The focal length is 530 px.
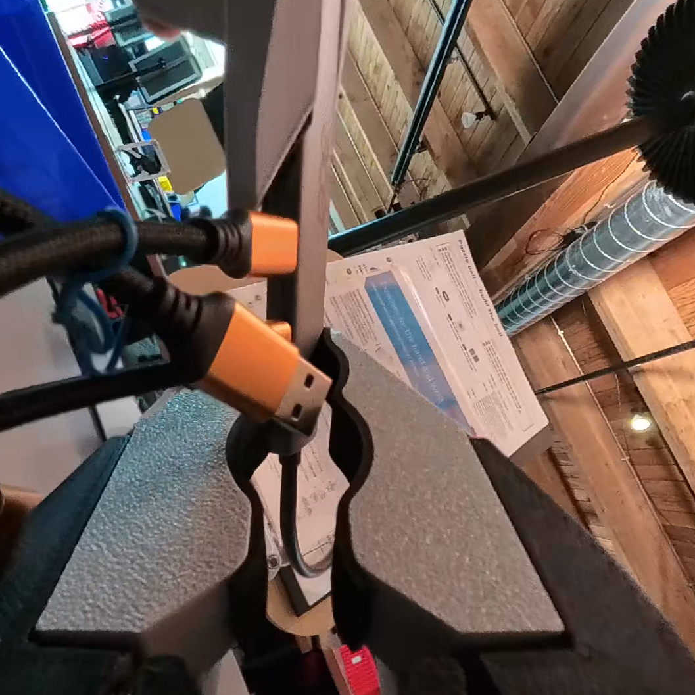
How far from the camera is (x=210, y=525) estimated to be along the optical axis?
0.074 metres

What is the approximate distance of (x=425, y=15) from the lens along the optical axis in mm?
4888

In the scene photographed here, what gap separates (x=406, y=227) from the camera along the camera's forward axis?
99.4cm

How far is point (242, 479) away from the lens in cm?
10.1

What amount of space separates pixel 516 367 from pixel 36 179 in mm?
595

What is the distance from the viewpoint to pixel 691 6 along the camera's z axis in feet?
3.583

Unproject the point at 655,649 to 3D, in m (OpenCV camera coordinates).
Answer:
(0.035, 0.036, 0.063)

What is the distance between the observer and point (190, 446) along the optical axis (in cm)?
8.8

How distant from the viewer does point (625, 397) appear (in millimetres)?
4293

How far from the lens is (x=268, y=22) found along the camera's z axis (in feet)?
0.295

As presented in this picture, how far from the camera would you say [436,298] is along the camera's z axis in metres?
0.660

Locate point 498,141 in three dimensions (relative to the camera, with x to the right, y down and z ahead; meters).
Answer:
(1.190, -1.663, 4.602)

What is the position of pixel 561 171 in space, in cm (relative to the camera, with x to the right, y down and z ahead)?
(39.0, -32.2, 105.8)
